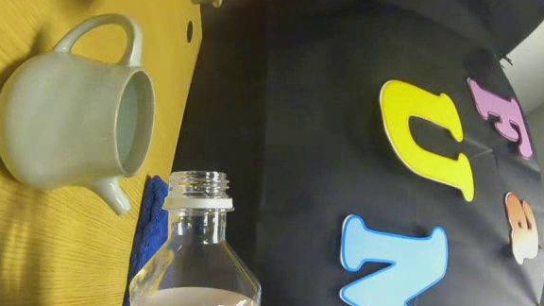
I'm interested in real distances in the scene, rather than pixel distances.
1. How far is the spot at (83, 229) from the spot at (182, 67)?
The distance from the spot at (83, 229) to the spot at (182, 67) is 19.7 in.
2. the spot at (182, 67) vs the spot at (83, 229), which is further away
Checking the spot at (182, 67) against the spot at (83, 229), the farther from the camera turns out to be the spot at (182, 67).
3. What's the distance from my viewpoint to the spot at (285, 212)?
The spot at (285, 212) sits 23.3 in from the camera.
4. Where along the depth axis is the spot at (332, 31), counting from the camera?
From the viewpoint of this photo, the spot at (332, 31) is 35.0 in away.
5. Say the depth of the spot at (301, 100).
Relative to the camera, the spot at (301, 100) sits at a depth of 28.5 in.
